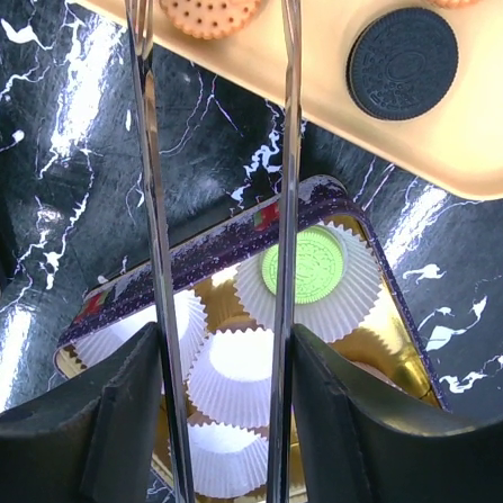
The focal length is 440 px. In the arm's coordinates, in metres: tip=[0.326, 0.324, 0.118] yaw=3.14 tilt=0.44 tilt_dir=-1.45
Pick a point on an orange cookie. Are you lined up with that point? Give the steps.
Orange cookie: at (206, 19)
Where the gripper would land: (232, 269)
Error right in the image ≈ -0.012 m
Error up in the image ≈ 0.101 m
Image right, in the arm's axes = (cos(yaw), sin(yaw)) = (cos(3.14), sin(3.14)) = (-1.000, 0.002)
Image up, in the arm's axes = (-sin(yaw), cos(yaw)) = (-0.002, -1.000)
Move = error right × image right + error up × image up = -0.012 × (-1.000, 0.002) + 0.101 × (-0.002, -1.000) = (0.012, -0.101) m
Goal = tip + move = (0.326, 0.324) + (0.012, -0.101) = (0.338, 0.223) m
Distance to move = √(0.012² + (-0.101)²) = 0.102 m
Lined up (within 0.02 m)? 0.102 ≥ 0.02, so no
